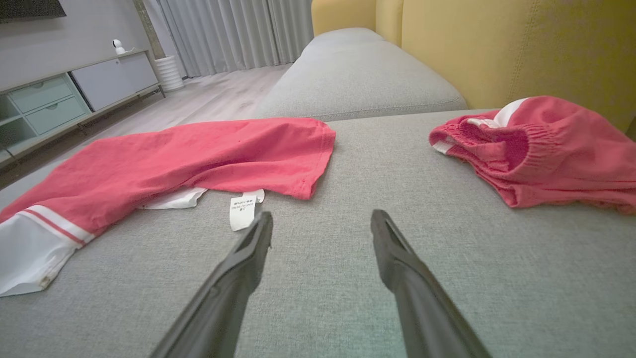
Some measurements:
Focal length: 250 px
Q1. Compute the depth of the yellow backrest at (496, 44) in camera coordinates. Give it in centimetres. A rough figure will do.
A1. 48 centimetres

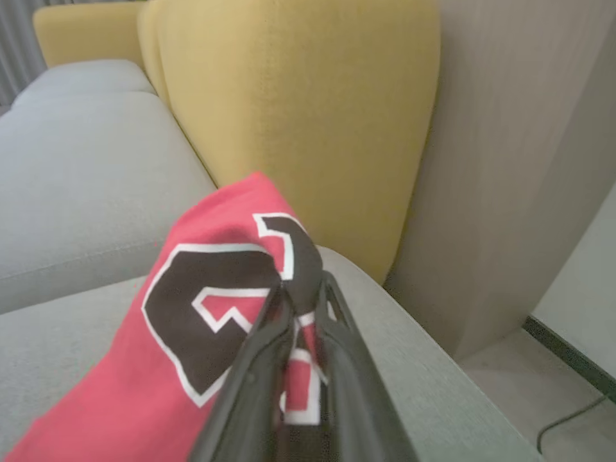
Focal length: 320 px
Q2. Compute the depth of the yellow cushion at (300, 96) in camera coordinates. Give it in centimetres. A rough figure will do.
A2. 40 centimetres

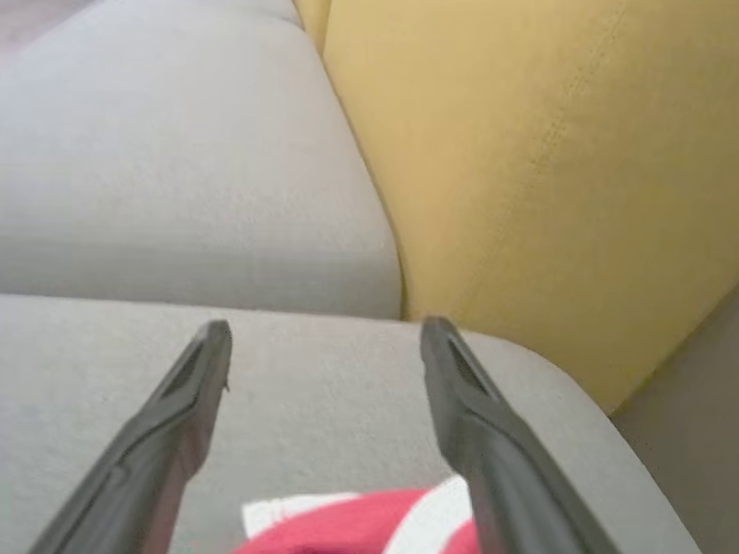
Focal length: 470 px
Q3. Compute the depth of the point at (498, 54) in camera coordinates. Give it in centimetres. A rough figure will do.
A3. 43 centimetres

